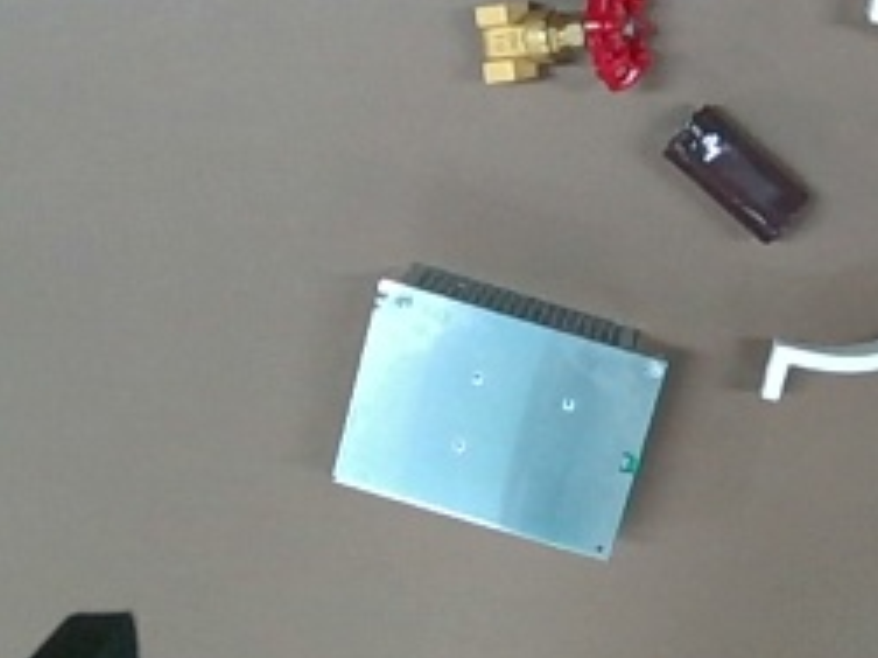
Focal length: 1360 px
Question: Would rotating the camera to the right push the red valve further from the centre of view?
Answer: no

Question: If one sentence says the red valve is not left of centre and another says the red valve is not right of centre, which sentence is wrong, the first or the second?
Answer: the second

